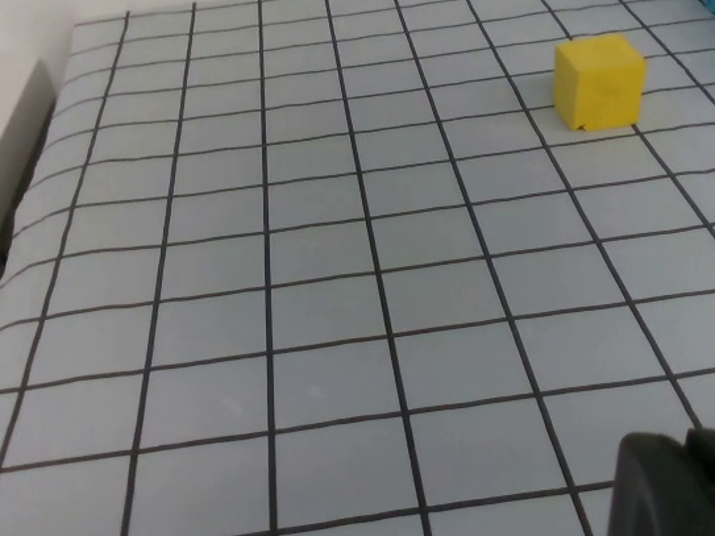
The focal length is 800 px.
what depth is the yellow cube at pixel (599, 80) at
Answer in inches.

17

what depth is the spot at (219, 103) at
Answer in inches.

20

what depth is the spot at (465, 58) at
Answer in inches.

21

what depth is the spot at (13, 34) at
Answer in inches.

26

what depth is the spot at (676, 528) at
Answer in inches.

3

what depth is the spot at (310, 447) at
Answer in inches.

12

